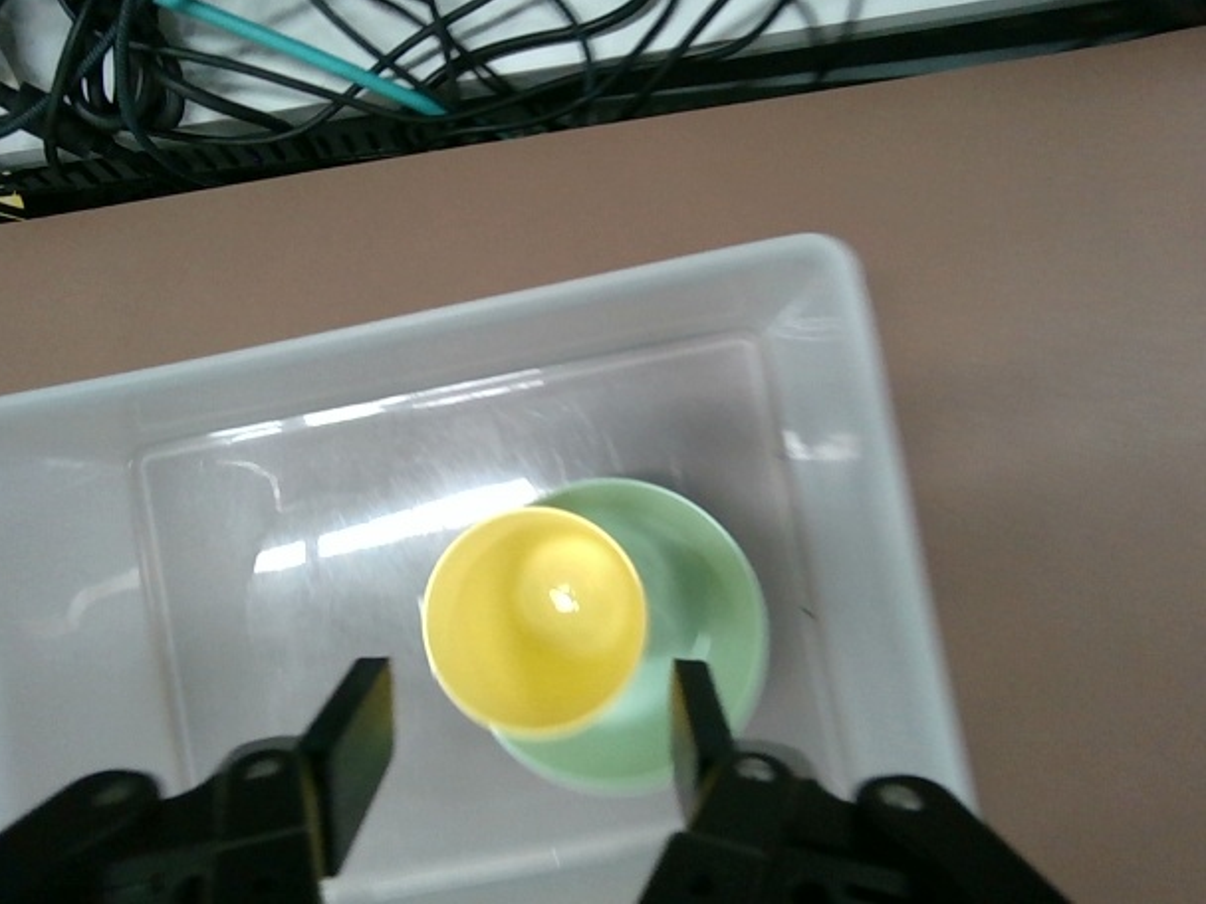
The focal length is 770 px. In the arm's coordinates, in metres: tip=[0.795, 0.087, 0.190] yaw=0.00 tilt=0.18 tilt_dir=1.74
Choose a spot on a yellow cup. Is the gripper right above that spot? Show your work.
Yellow cup: pixel (534, 617)
Where the gripper would land: (565, 625)
Offset right in the image ≈ -0.012 m
Offset up in the image ≈ 0.002 m
Image right, in the arm's axes = (cos(yaw), sin(yaw)) = (cos(0.00), sin(0.00)) = (1.000, 0.000)
Image up, in the arm's axes = (-sin(yaw), cos(yaw)) = (0.000, 1.000)
Move = offset right × image right + offset up × image up = -0.012 × (1.000, 0.000) + 0.002 × (0.000, 1.000) = (-0.012, 0.002) m
Target = tip + move = (0.795, 0.087) + (-0.012, 0.002) = (0.783, 0.089) m
Length of the move = √((-0.012)² + 0.002²) = 0.012 m
Lined up (within 0.02 m)? 0.012 < 0.02, so yes
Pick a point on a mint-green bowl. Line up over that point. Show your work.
Mint-green bowl: pixel (701, 639)
Where the gripper would land: (565, 625)
Offset right in the image ≈ 0.058 m
Offset up in the image ≈ -0.012 m
Image right, in the arm's axes = (cos(yaw), sin(yaw)) = (cos(0.00), sin(0.00)) = (1.000, 0.000)
Image up, in the arm's axes = (-sin(yaw), cos(yaw)) = (0.000, 1.000)
Move = offset right × image right + offset up × image up = 0.058 × (1.000, 0.000) + (-0.012) × (0.000, 1.000) = (0.058, -0.012) m
Target = tip + move = (0.795, 0.087) + (0.058, -0.012) = (0.853, 0.075) m
Length of the move = √(0.058² + (-0.012)²) = 0.059 m
Already lined up (within 0.02 m)? 0.059 ≥ 0.02, so no
